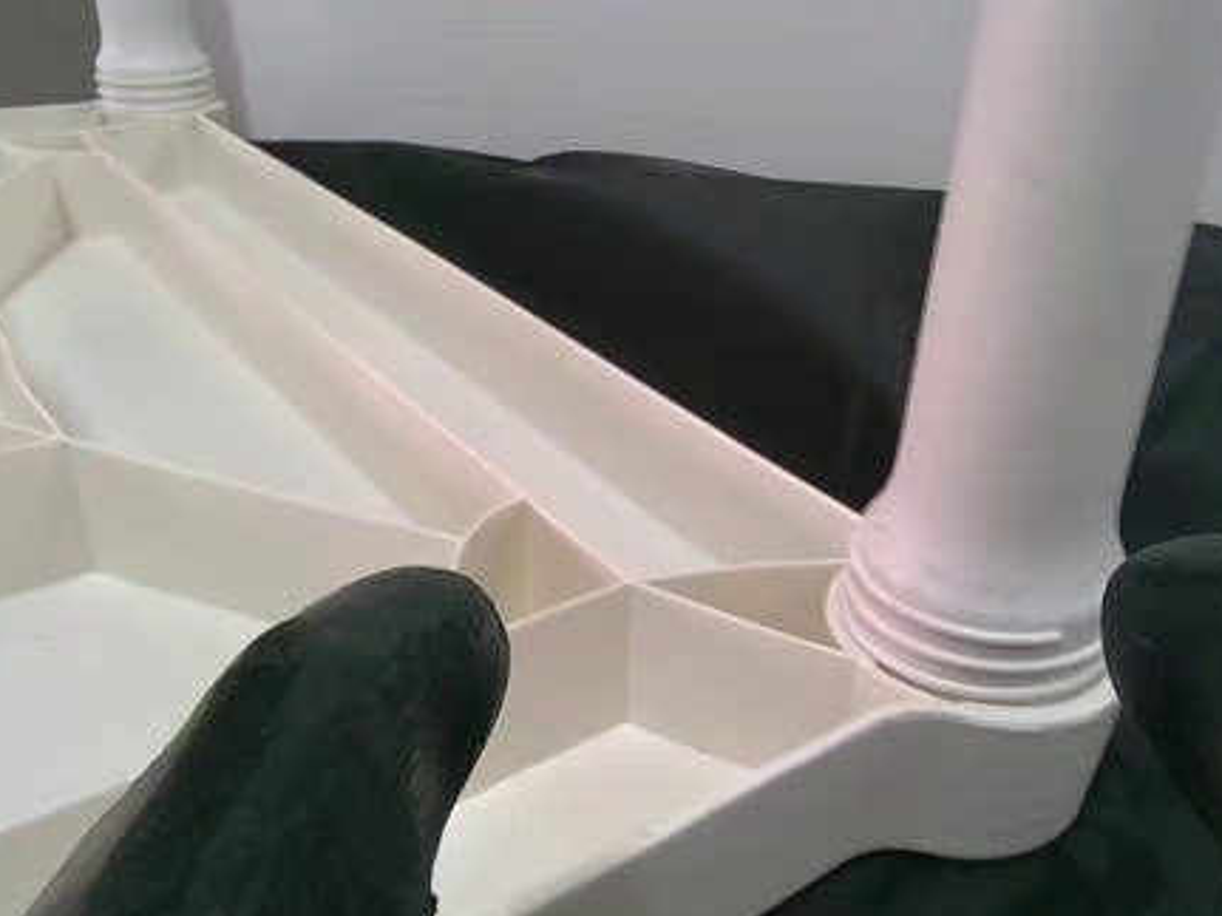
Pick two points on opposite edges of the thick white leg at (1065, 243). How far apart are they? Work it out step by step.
Actual size: about 3.1 cm
Endpoints: (945, 217), (1178, 269)
Size in pixels = sqrt((1178 - 945)^2 + (269 - 217)^2) = 239 px
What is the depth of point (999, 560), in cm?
16.5
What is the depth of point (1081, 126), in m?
0.142
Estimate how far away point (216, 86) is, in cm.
56.5
